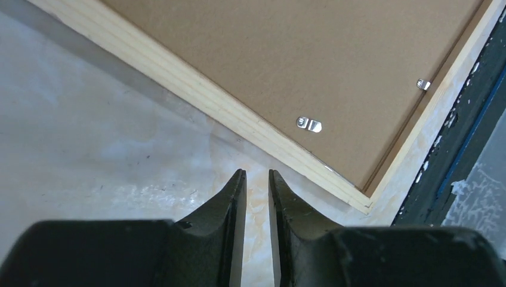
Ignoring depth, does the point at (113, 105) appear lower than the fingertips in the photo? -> no
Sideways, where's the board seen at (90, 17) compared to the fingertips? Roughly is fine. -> 67 millimeters to the left
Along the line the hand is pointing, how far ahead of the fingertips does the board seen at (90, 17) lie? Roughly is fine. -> 23 millimeters
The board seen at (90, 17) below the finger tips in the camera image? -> no
